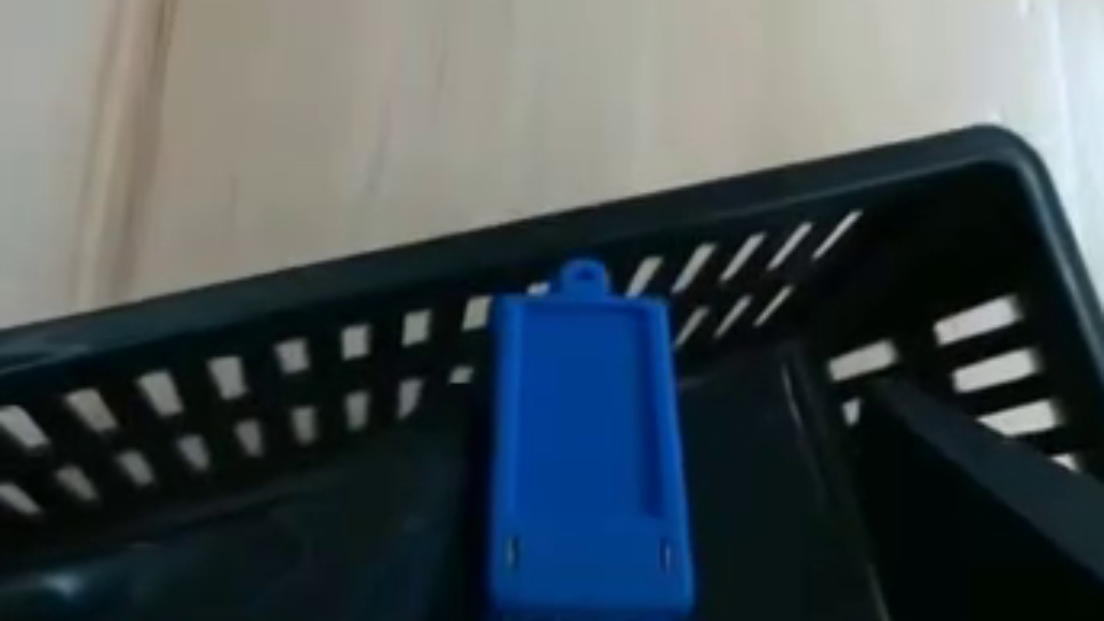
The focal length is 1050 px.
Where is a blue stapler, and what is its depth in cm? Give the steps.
Pixel: (584, 490)
Edge pixels: (491, 486), (687, 489)
Size in pixels = sqrt((687 - 491)^2 + (489 - 486)^2) = 196 px
Actual size: about 1.7 cm
Distance = focal length * actual size / size in pixels = 1050 * 1.7 / 196 = 9.1 cm
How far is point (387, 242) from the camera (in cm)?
16.3
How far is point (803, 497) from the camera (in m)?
0.164
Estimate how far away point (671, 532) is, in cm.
8.9
